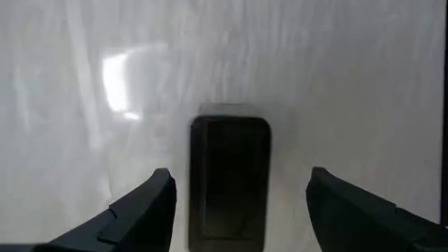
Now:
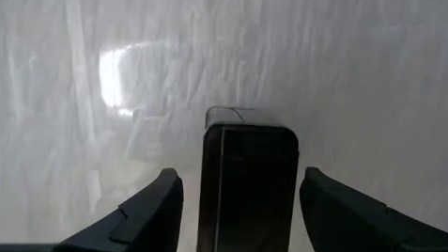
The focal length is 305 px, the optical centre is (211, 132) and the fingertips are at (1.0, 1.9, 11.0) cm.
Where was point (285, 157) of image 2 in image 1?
[260, 142]
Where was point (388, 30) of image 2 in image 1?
[360, 26]
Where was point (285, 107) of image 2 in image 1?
[269, 103]
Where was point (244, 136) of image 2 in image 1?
[224, 127]
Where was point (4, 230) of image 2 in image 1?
[20, 228]
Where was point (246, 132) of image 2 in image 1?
[226, 122]
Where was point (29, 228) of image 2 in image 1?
[44, 225]
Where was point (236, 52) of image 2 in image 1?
[221, 54]
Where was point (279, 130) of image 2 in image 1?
[255, 120]
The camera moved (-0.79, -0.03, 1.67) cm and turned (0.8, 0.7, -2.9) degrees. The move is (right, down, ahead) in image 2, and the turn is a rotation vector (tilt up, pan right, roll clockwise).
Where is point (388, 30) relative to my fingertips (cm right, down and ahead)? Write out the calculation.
Same point in image 1: (360, 26)
Lens distortion: small
With the camera's turn undone = (360, 26) rotated by (-0.8, -0.7, 2.9) degrees = (360, 39)
Parallax in x = 360 − 388 = -28 px
Pixels from centre = 360 − 211 = 149 px
Depth = (focal length × move right − pixels from centre × move ahead) ÷ parallax = (305 × (-0.79) − 149 × 1.67) ÷ (-28) = (-240.95 − 248.83) ÷ (-28) = -489.78 ÷ (-28) = 17.5 cm
Right of the camera = (x − centre x) × depth ÷ focal length = (388 − 211) × 17.5 ÷ 305 = 10.2 cm
Down from the camera = (y − centre y) × depth ÷ focal length = (30 − 132) × 17.5 ÷ 305 = -5.9 cm
Offset = (right, down, depth) − fingertips = (10.2, -5.9, 17.5) − (1.0, 1.9, 11.0) = (9.2, -7.8, 6.5) cm
If I closed now, would that point be between the fingertips? no
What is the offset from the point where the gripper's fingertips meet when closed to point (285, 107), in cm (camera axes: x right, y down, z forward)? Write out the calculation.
Same point in image 1: (269, 103)
Lens distortion: small
With the camera's turn undone = (269, 103) rotated by (-0.8, -0.7, 2.9) degrees = (266, 110)
Parallax in x = 266 − 285 = -19 px
Pixels from centre = 266 − 211 = 55 px
Depth = (focal length × move right − pixels from centre × move ahead) ÷ parallax = (305 × (-0.79) − 55 × 1.67) ÷ (-19) = (-240.95 − 91.85) ÷ (-19) = -332.8 ÷ (-19) = 17.5 cm
Right of the camera = (x − centre x) × depth ÷ focal length = (285 − 211) × 17.5 ÷ 305 = 4.2 cm
Down from the camera = (y − centre y) × depth ÷ focal length = (107 − 132) × 17.5 ÷ 305 = -1.4 cm
Offset = (right, down, depth) − fingertips = (4.2, -1.4, 17.5) − (1.0, 1.9, 11.0) = (3.2, -3.3, 6.5) cm
If I closed now, would that point be between the fingertips? no
